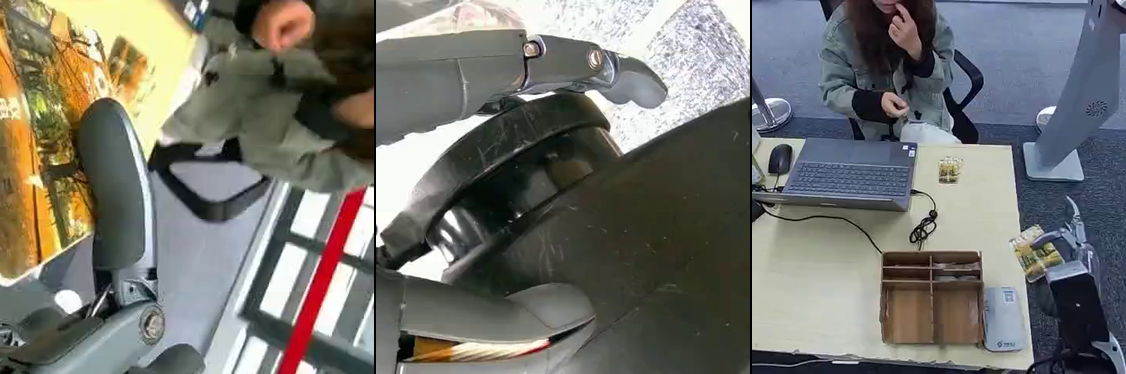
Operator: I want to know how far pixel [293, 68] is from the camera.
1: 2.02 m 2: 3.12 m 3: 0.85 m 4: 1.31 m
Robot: 3: 0.85 m
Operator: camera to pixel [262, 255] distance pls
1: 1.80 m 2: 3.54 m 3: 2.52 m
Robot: 2: 3.54 m
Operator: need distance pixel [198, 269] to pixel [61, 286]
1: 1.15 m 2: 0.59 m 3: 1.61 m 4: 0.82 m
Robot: 1: 1.15 m
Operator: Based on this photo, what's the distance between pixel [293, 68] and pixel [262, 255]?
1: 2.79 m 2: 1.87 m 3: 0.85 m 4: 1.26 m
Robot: 1: 2.79 m
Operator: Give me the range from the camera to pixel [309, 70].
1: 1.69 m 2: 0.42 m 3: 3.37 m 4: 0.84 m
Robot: 4: 0.84 m
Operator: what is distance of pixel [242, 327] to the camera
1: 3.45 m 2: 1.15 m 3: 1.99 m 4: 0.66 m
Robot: 1: 3.45 m
